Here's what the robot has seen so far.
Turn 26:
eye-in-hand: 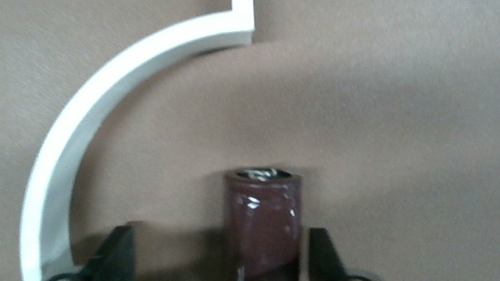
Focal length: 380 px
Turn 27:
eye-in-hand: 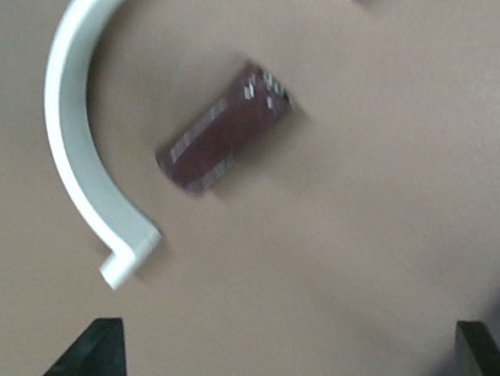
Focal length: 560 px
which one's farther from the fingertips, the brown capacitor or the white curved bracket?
The white curved bracket.

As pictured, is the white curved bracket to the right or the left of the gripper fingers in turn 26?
Left.

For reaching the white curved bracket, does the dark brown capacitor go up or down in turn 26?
Up.

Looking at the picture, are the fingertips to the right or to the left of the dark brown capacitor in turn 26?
Left.

